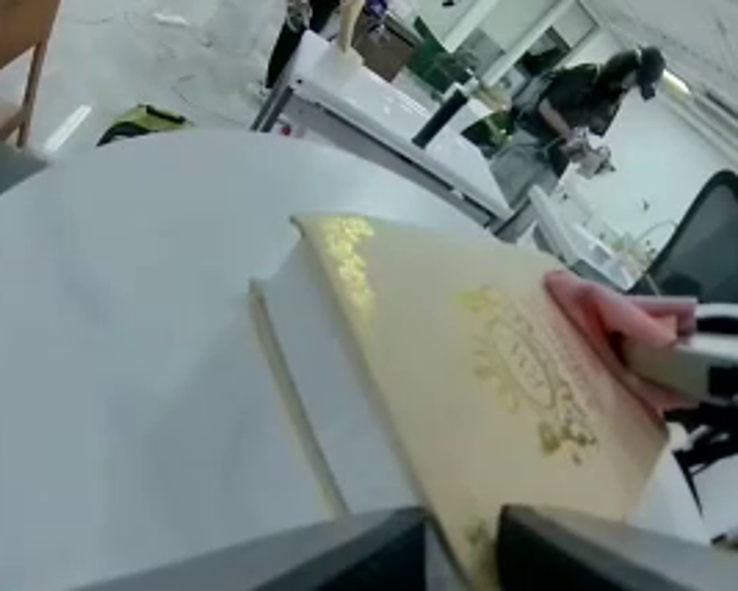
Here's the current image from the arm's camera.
Prompt: Taking point 164,440 as the closer one, how much farther is point 708,191? I need it in m.
Response: 0.704m

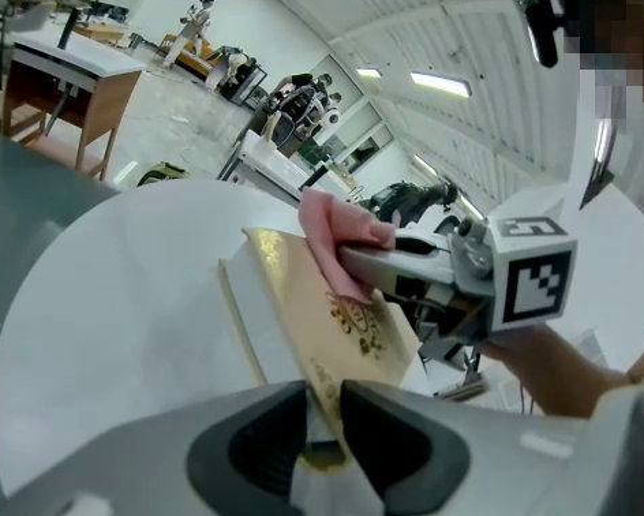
Prompt: Taking point 202,135 as the closer one, how much farther is point 480,215? I need it in m.
Response: 1.747m

